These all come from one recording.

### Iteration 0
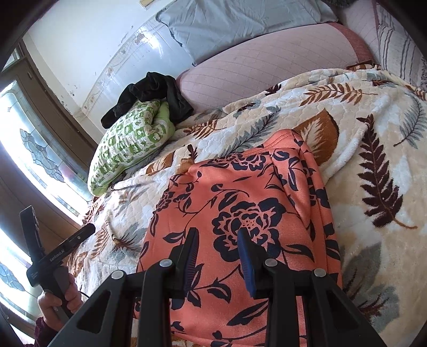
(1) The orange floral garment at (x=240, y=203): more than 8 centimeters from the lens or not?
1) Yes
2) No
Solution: 1)

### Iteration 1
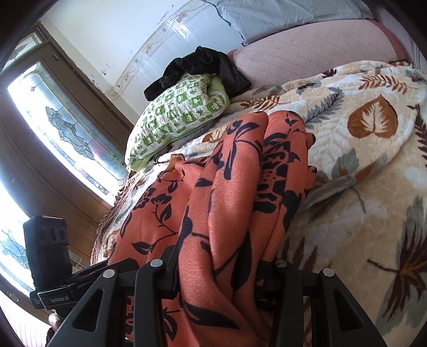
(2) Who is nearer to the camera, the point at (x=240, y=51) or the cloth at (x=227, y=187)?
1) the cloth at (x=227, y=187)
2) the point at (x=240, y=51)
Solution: 1)
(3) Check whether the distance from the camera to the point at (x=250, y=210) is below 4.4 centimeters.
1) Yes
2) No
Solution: 2)
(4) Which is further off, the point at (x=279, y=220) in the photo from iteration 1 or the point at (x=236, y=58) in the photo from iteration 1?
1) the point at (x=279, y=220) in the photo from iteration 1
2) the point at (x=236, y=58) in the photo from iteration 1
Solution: 2)

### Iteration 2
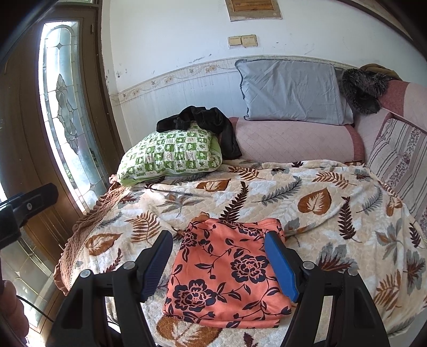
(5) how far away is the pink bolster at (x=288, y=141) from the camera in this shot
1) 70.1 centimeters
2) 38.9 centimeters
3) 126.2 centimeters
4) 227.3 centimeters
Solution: 1)
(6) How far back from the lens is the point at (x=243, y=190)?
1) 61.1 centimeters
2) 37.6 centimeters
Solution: 1)
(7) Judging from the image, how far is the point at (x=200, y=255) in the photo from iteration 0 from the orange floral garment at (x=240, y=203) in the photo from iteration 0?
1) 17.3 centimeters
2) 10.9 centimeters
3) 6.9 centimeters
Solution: 3)
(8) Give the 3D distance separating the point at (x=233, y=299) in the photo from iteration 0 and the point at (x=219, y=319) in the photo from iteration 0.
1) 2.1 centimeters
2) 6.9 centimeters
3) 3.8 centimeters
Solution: 1)
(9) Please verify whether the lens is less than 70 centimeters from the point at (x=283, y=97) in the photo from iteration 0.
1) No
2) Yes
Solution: 2)
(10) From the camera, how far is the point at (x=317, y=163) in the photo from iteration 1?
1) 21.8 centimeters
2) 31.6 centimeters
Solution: 1)
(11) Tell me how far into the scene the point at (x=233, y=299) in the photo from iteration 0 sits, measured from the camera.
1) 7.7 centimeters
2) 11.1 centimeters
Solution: 2)
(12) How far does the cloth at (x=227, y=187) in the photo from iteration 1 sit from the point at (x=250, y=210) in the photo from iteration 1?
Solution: 1.8 centimeters
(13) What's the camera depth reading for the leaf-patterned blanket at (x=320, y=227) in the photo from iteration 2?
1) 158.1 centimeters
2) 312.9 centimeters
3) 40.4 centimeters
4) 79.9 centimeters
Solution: 3)
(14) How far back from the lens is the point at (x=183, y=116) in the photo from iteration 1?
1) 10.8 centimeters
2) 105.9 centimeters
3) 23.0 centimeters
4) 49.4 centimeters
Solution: 4)
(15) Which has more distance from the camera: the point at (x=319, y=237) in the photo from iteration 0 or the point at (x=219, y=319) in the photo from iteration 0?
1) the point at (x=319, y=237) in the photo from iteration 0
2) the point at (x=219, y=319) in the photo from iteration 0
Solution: 1)
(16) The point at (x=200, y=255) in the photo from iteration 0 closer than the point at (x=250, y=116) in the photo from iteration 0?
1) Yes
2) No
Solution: 1)
